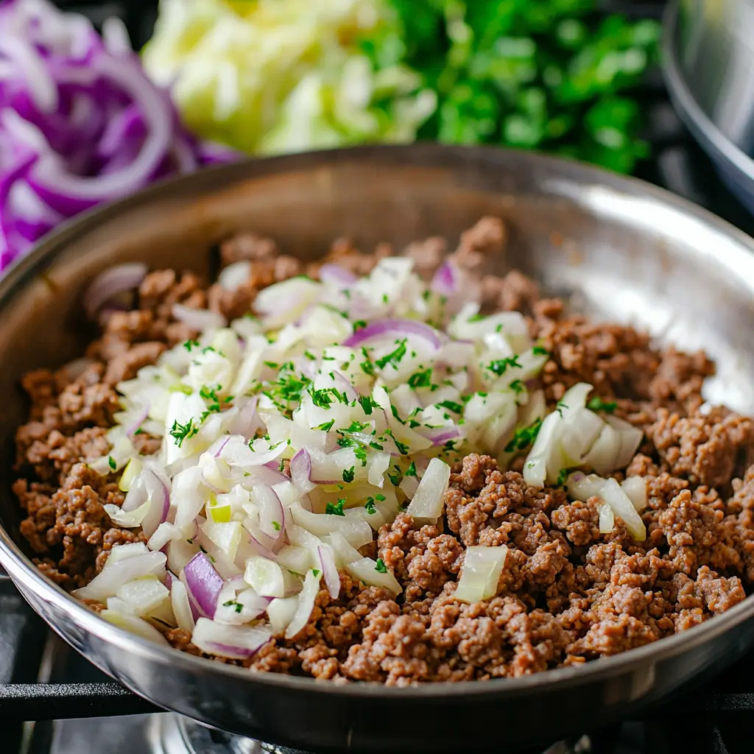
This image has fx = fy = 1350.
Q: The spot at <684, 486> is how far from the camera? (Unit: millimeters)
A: 427
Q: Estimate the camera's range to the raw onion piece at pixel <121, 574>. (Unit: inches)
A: 15.5
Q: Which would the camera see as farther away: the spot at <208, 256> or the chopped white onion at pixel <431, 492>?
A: spot at <208, 256>
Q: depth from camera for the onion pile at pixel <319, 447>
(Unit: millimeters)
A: 414
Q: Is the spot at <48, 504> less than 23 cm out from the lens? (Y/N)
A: N
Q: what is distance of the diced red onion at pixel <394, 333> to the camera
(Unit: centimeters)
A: 46.6
